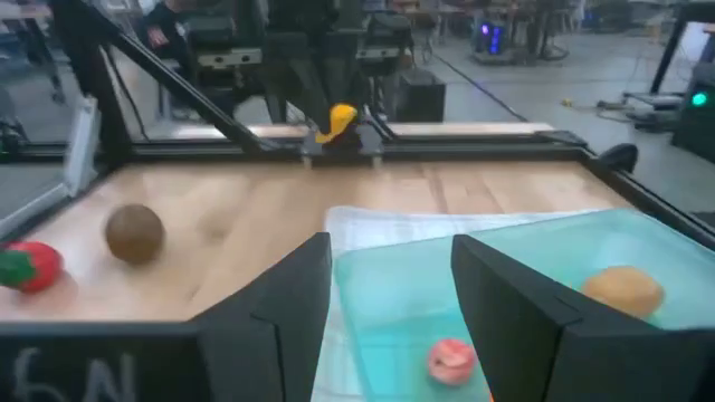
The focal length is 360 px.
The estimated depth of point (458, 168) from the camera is 53.5 centimetres.
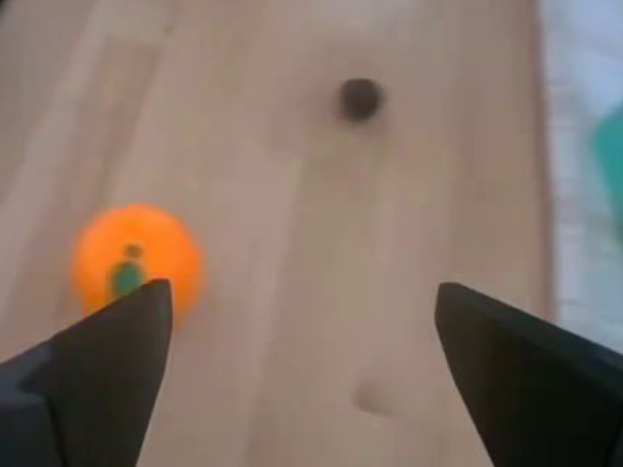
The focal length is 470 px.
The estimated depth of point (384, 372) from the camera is 23.2 centimetres.
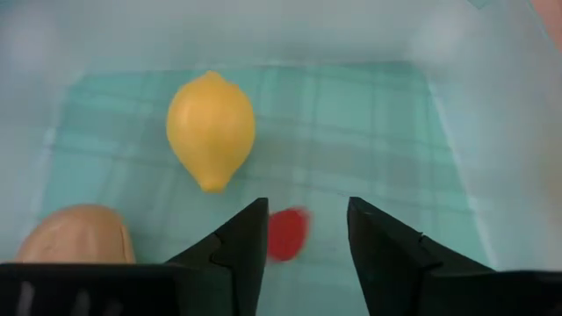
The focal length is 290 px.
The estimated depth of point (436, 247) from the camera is 6.5 centimetres.
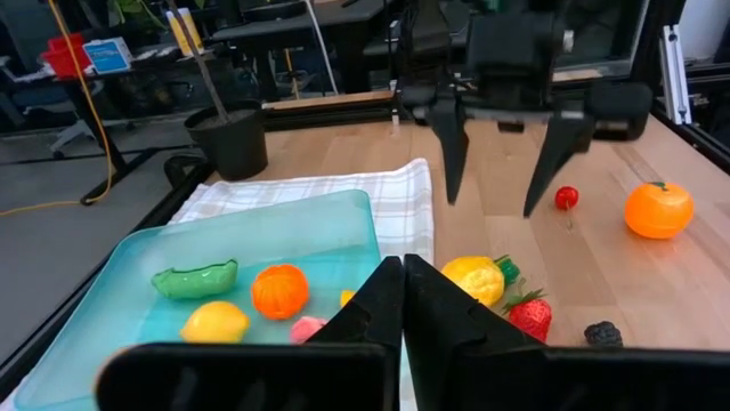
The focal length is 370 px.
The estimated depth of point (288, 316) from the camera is 33.5 centimetres.
